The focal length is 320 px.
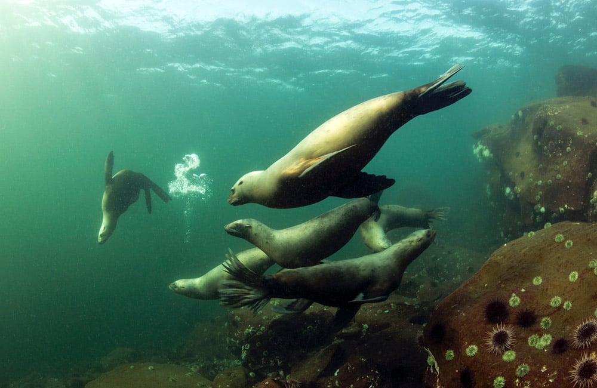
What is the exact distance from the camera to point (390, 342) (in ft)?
13.7

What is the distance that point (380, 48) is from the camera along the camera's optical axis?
25.2 m

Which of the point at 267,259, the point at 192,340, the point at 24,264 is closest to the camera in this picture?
the point at 267,259

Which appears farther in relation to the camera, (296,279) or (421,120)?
(421,120)

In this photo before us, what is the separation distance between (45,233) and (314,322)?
65.4 m

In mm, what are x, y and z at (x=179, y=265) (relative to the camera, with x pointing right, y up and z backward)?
(-11929, -7205, -32344)

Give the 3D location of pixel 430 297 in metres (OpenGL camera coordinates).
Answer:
(2.41, -1.89, -5.90)

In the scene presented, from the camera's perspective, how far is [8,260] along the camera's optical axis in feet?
112

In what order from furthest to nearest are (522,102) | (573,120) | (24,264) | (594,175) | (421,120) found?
(421,120) > (522,102) > (24,264) > (573,120) > (594,175)

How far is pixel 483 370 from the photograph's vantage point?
267 cm

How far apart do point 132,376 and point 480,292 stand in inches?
226

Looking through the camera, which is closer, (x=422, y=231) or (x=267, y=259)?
(x=422, y=231)

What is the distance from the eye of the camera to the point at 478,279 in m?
3.68

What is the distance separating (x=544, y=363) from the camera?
2.43 metres

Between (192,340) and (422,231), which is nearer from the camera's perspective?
(422,231)

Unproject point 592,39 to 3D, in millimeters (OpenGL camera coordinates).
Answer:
(22904, 12068, -25156)

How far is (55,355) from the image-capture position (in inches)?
710

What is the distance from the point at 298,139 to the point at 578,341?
7083 cm

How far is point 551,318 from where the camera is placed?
2.74 meters

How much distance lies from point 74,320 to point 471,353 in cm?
2664

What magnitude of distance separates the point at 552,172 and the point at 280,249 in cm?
756

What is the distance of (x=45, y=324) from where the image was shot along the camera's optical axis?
21.9 meters

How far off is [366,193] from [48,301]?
3131 cm
